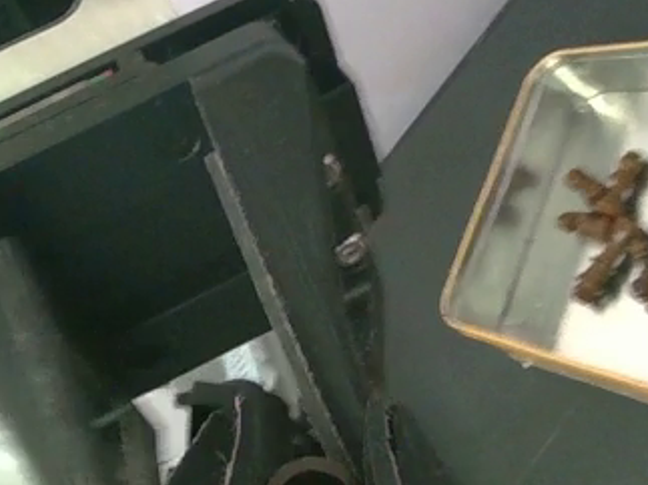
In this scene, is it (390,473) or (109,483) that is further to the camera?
(109,483)

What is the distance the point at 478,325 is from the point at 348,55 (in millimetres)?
310

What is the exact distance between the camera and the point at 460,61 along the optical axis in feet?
2.17

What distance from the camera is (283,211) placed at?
0.389 feet

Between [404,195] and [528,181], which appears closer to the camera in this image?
[528,181]

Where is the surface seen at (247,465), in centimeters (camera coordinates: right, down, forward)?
(-0.7, 2.1, 7.6)

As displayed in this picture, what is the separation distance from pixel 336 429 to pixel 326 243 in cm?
2.7

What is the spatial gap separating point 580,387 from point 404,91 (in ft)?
1.20

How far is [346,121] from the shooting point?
0.17 meters

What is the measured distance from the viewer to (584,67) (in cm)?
48.8

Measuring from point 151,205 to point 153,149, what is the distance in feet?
0.04

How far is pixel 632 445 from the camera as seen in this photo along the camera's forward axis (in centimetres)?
41.5

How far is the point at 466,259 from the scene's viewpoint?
1.592 feet

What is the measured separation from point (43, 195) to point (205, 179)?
2.9 cm

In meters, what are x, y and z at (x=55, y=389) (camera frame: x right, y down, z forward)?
(-0.039, 0.021, 0.114)

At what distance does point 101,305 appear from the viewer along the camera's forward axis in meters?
0.15

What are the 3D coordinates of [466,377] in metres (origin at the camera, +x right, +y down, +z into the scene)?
(0.092, 0.087, 0.521)

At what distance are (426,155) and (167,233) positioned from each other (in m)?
0.52

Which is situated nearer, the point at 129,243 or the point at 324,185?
the point at 324,185

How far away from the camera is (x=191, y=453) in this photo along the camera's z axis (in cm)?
7.8

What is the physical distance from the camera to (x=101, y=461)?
0.11 meters

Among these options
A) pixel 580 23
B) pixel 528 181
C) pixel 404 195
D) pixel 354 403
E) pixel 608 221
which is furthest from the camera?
pixel 404 195

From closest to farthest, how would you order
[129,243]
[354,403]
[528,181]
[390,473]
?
[390,473]
[354,403]
[129,243]
[528,181]
